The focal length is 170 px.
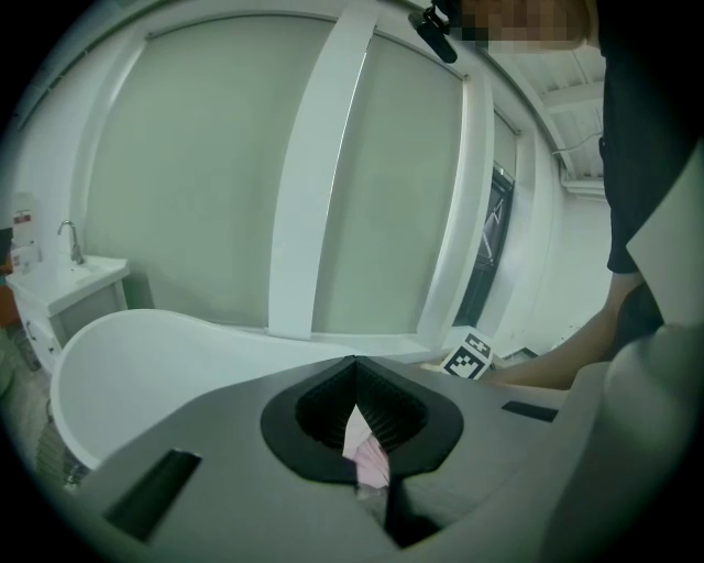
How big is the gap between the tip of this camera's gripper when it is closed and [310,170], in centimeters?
69.3

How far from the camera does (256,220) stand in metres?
0.73

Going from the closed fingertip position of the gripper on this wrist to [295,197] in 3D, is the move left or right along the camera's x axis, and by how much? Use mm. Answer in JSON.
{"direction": "left", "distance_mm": 239}

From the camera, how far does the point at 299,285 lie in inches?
27.82

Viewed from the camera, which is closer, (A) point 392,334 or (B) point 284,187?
(B) point 284,187

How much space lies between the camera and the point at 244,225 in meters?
0.72

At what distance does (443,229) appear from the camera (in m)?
1.04

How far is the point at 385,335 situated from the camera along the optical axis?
1.16 m

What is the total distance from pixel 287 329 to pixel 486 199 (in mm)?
1428

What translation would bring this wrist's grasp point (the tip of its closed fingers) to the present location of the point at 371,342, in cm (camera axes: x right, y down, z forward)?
(10.4, 36.8, 94.2)

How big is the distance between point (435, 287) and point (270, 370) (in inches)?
45.62

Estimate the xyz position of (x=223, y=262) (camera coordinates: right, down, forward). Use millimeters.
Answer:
(-677, -86, 733)

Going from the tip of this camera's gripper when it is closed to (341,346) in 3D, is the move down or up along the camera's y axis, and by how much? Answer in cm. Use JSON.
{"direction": "down", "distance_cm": 29.1}

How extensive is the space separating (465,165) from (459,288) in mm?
874

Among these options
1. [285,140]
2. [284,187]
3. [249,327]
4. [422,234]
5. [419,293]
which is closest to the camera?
[284,187]

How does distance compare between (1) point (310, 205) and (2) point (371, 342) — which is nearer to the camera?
(1) point (310, 205)

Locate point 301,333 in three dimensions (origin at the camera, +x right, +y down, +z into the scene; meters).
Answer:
(-0.259, 0.273, 0.780)

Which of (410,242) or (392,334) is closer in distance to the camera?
(410,242)

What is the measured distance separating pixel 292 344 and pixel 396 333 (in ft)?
2.55

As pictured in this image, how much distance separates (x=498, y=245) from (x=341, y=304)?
1919 millimetres

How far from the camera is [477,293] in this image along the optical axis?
1736mm

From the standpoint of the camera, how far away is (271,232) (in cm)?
76.2

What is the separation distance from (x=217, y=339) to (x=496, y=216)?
2.67 meters

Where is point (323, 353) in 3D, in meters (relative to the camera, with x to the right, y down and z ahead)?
(-0.150, 0.370, 0.774)

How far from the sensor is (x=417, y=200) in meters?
0.92

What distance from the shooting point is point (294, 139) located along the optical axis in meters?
0.52

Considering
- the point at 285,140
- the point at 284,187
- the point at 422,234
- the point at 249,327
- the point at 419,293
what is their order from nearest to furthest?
1. the point at 284,187
2. the point at 285,140
3. the point at 249,327
4. the point at 422,234
5. the point at 419,293
